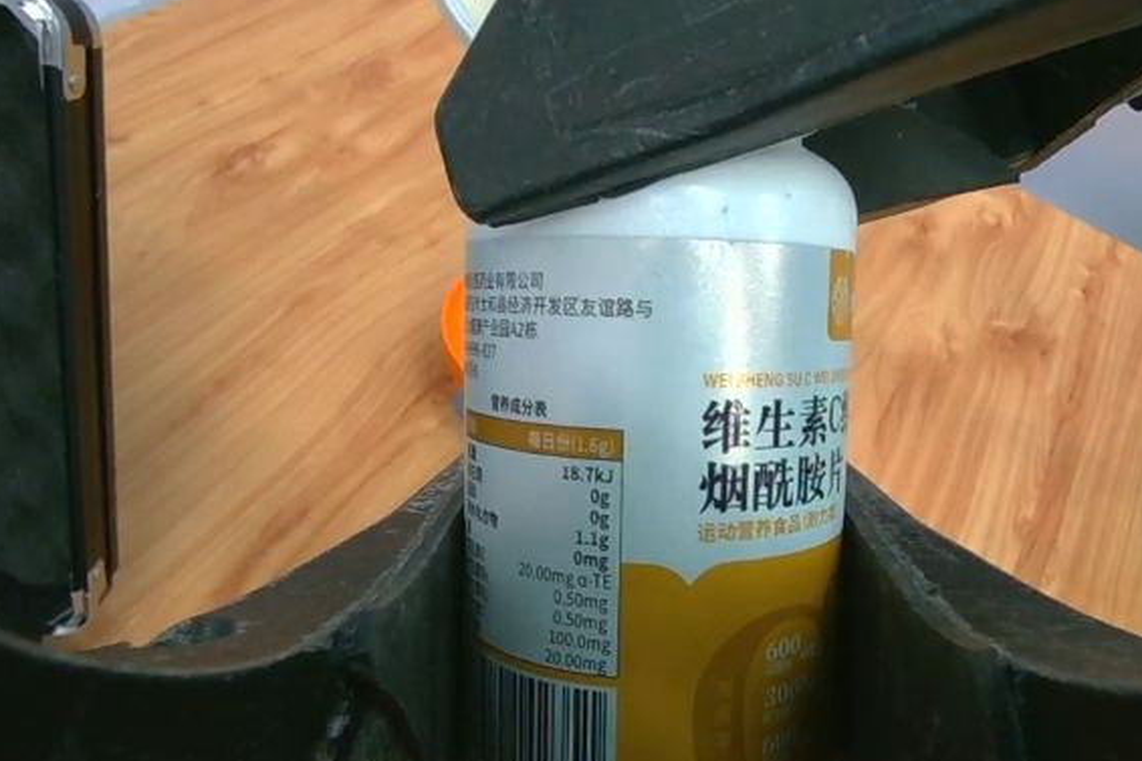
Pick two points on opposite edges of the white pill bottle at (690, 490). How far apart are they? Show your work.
Physical size ≈ 4.5 cm
Edge pixels: (467, 487), (843, 493)
Apparent size = √((843 - 467)² + (493 - 487)²) = 376 px
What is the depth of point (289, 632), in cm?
7.3
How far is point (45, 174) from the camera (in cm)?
24.4
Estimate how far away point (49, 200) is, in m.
0.247
